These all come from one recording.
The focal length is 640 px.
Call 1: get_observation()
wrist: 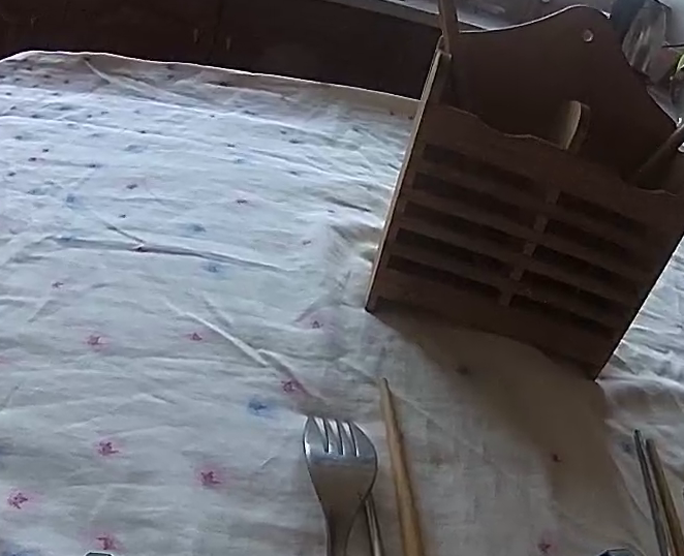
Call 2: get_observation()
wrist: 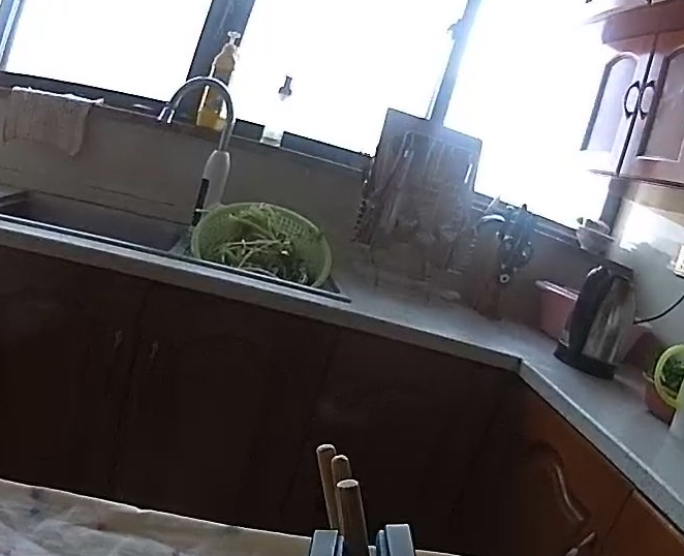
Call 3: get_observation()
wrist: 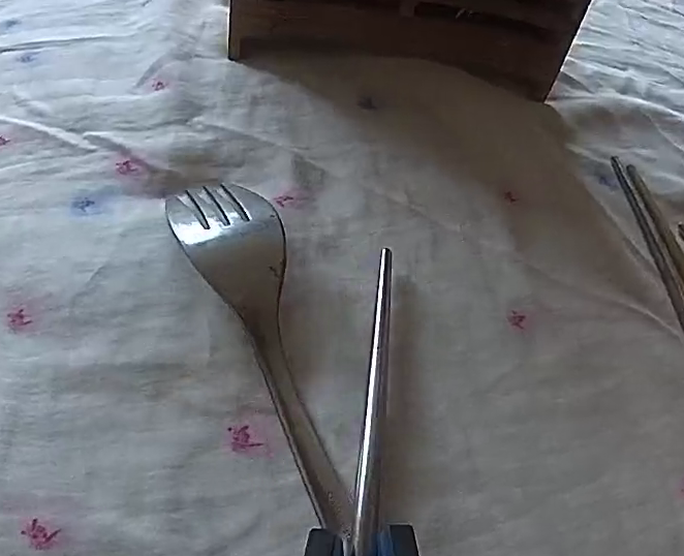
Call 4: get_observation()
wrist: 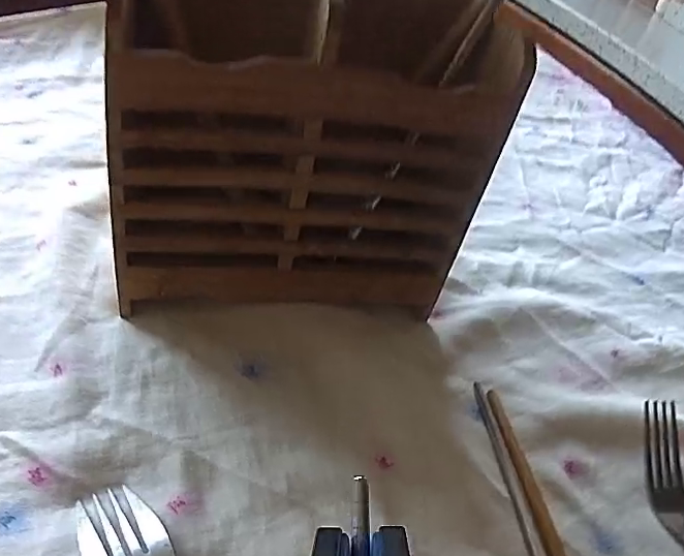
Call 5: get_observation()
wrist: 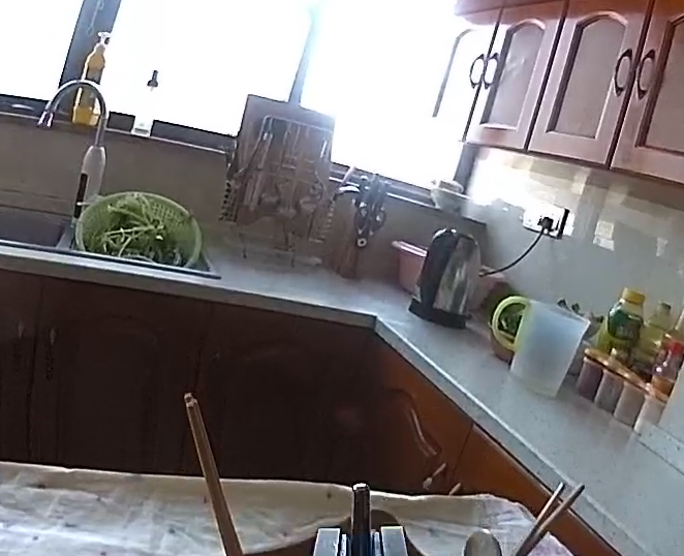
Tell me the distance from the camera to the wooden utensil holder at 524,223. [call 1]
0.307 meters

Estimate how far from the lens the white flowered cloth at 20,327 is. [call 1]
0.258 meters

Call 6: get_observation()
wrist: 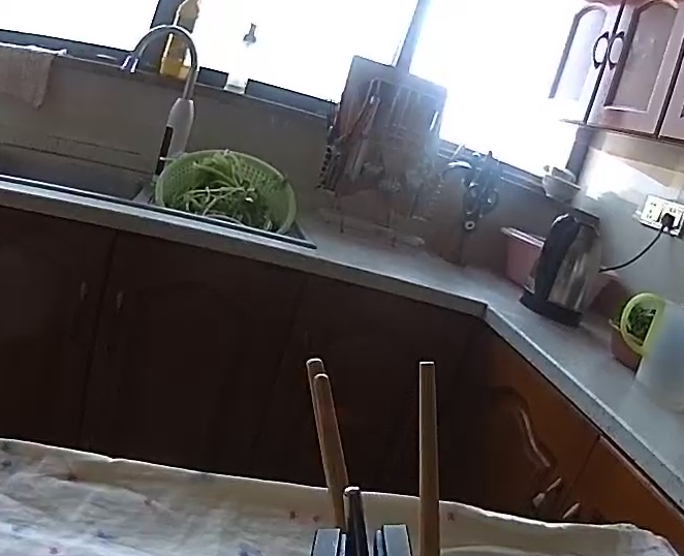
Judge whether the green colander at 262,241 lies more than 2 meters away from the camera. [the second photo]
No

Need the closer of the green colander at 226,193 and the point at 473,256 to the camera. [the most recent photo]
The green colander at 226,193

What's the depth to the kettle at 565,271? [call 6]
1.328 meters

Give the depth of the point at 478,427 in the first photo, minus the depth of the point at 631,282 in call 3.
0.084 meters

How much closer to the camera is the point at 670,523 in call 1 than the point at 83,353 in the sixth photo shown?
0.864 meters

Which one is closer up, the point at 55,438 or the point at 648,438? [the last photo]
The point at 648,438

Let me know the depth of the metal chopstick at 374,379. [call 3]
0.150 meters

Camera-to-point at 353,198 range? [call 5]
1.773 meters

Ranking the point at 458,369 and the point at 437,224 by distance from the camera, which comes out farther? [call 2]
The point at 437,224

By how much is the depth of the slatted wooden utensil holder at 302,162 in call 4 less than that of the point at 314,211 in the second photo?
1.427 meters

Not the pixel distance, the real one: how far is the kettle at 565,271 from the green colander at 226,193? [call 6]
0.748 meters

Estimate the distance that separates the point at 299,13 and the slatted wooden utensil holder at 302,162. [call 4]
0.067 meters

